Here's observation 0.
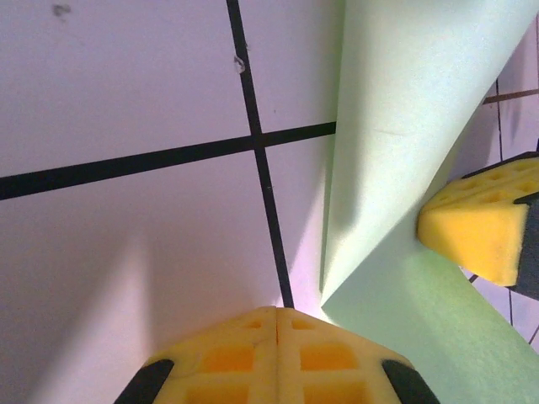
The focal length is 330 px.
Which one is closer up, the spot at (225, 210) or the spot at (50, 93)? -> the spot at (50, 93)
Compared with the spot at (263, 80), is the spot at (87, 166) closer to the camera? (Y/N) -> Y
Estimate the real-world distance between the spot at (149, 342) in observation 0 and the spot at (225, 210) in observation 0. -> 0.036 m
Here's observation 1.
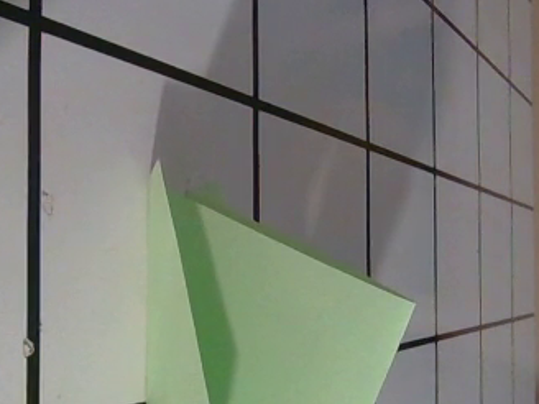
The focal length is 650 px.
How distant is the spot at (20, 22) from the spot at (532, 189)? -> 0.600 m
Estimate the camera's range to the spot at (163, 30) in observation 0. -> 0.077 m
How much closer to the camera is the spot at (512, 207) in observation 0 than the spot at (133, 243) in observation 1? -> 0.060 m
